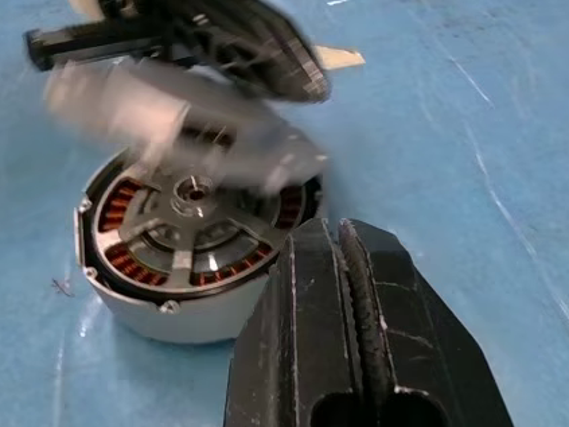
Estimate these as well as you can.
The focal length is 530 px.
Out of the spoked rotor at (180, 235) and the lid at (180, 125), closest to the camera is the lid.
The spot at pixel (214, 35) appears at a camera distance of 17.5 cm.
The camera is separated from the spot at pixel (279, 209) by 19.0 cm.
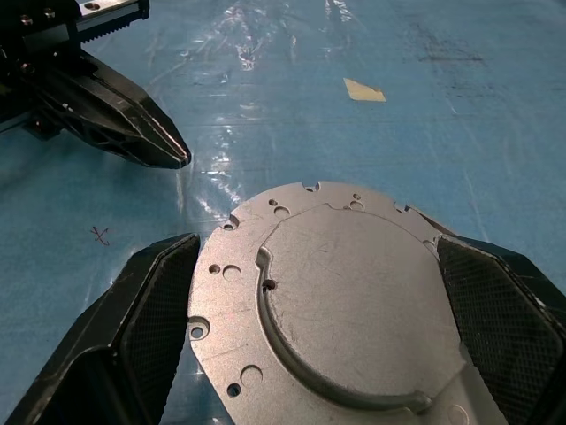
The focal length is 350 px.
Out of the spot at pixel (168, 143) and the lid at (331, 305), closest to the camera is the lid at (331, 305).
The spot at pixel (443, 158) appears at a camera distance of 20.3 cm.
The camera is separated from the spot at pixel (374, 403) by 7.3 cm.
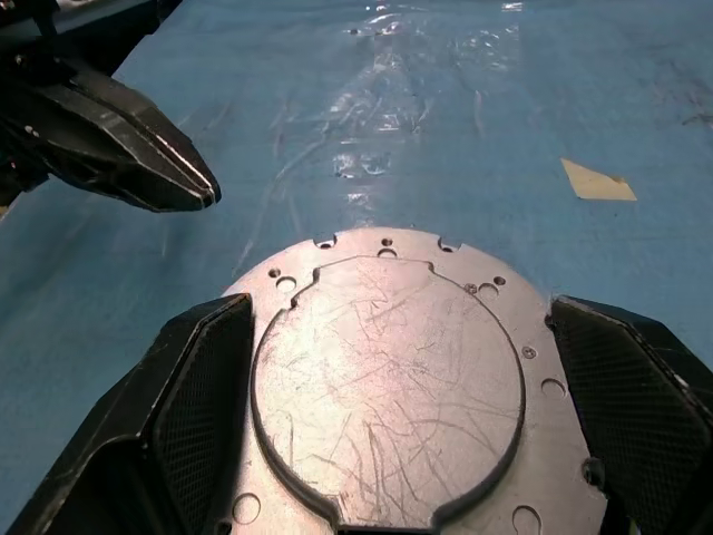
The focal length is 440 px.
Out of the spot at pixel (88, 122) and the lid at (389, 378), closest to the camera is the lid at (389, 378).
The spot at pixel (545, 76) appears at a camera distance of 25.9 cm.
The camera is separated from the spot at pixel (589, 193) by 19.1 cm.
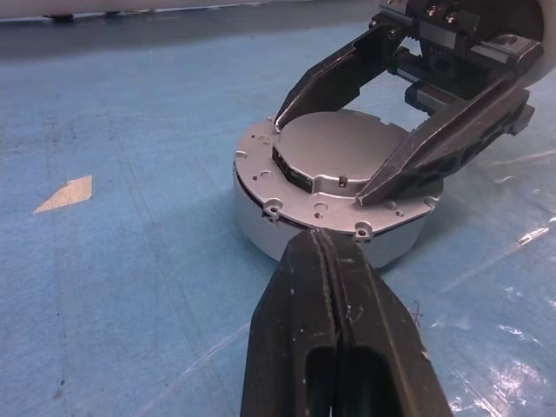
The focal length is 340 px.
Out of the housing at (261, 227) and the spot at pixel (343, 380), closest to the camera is the spot at pixel (343, 380).
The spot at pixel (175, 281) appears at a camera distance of 14.7 cm.
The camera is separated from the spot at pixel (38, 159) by 22.2 cm.
